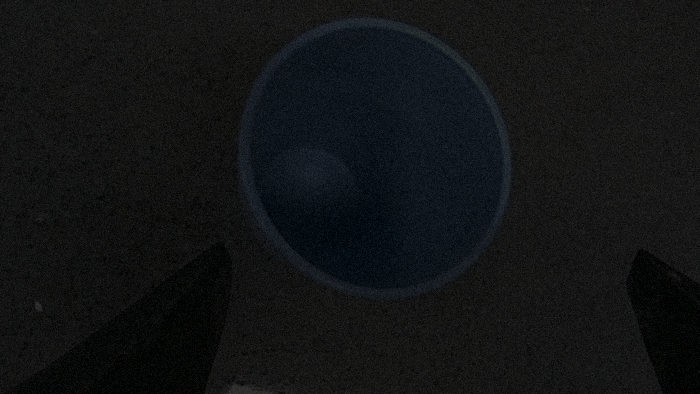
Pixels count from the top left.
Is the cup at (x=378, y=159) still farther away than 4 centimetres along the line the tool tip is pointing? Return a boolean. true
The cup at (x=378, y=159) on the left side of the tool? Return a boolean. true
